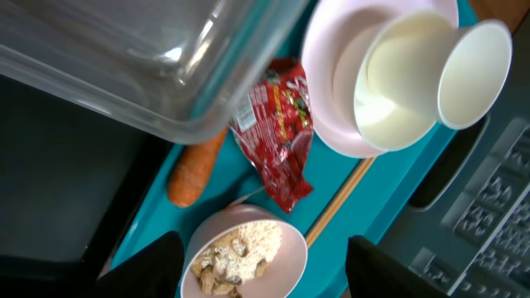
Question: Which horizontal direction does the carrot take toward the white cup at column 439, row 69 in this image, right or left?
Answer: Right.

Question: To get to the white cup, what vertical direction in the photo does the carrot need to move in?
Answer: Up.

Question: I need to know whether the red snack wrapper is too wide for fingers that open to 90 mm. Is it? Reply YES or NO.
Answer: NO.

Question: how far and which way, in camera directions (left/right, up/down, forward/back), is the red snack wrapper at column 273, row 121 from the white cup at column 439, row 69?
Answer: 110 mm to the left, 31 mm down, 47 mm forward.

